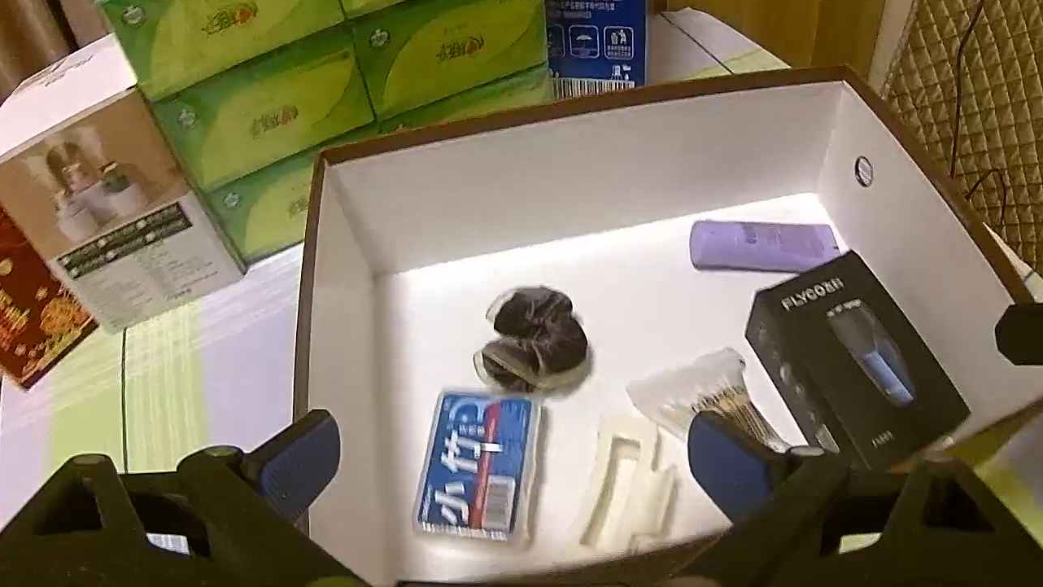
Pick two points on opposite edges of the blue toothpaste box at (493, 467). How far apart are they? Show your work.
True span ≈ 5.4 cm
Edge pixels: (425, 460), (533, 472)
Span in pixels = √((533 − 425)² + (472 − 460)²) = 109 px
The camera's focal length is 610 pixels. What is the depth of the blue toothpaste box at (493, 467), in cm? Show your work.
Distance = focal length × true span / span in pixels = 610 × 5.4 / 109 = 30.2 cm
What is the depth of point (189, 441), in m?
0.34
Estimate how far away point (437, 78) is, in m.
0.39
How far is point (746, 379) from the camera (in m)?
0.33
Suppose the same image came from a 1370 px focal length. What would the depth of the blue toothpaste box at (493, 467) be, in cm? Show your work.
Distance = focal length × true span / span in pixels = 1370 × 5.4 / 109 = 67.9 cm
